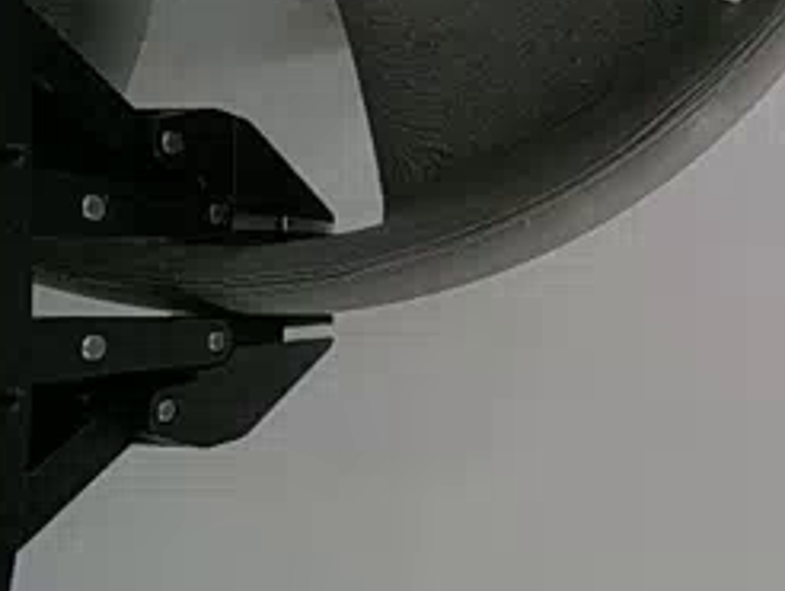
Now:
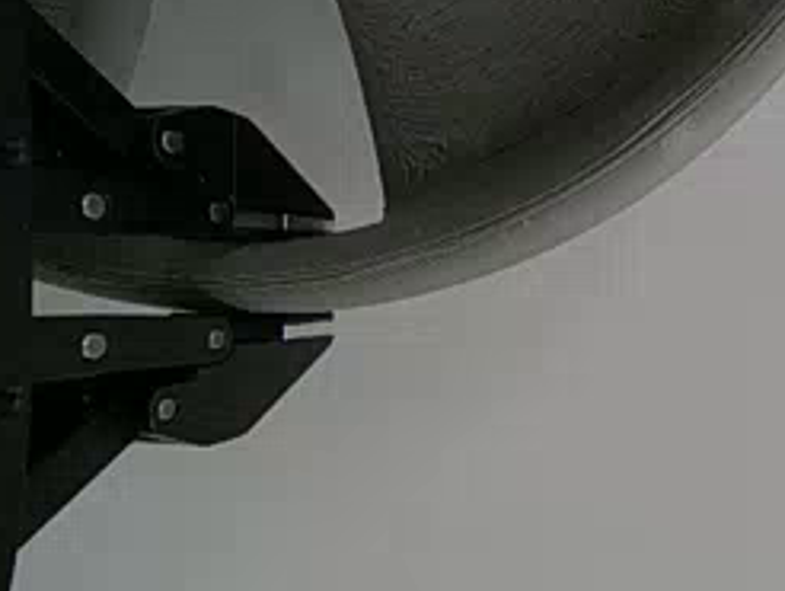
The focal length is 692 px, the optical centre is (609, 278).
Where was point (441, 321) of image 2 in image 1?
[448, 346]
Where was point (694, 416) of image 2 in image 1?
[637, 396]
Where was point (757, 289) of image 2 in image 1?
[672, 300]
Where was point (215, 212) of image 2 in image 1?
on the gripper
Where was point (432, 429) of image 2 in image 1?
[447, 427]
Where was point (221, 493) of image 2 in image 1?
[289, 496]
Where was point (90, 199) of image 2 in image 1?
on the gripper
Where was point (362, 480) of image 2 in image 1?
[397, 472]
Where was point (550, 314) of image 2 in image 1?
[527, 333]
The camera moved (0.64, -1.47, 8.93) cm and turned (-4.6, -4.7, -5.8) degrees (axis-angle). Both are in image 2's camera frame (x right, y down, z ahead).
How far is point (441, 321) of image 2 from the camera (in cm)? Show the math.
In image 1: (448, 346)
Lens distortion: small
Corrected for the turn = (448, 346) rotated by (4.6, 4.7, 5.8) degrees = (504, 276)
Shift in x = 504 - 441 = 63 px
Pixels from centre = 504 - 609 = -105 px
Depth = (focal length · move right - pixels from centre · move ahead) / shift = (692 · 0.64 - (-105) · 8.93) / 63 = (442.88 - (-937.65)) / 63 = 1380.53 / 63 = 21.9 cm
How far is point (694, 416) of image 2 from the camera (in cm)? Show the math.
In image 1: (637, 396)
Lens distortion: small
Corrected for the turn = (637, 396) rotated by (4.6, 4.7, 5.8) degrees = (684, 345)
Shift in y = 345 - 416 = -71 px
Pixels from centre = 345 - 278 = 67 px
Depth = (focal length · move down - pixels from centre · move ahead) / shift = (692 · (-1.47) - 67 · 8.93) / (-71) = (-1017.24 - 598.31) / (-71) = -1615.55 / (-71) = 22.8 cm
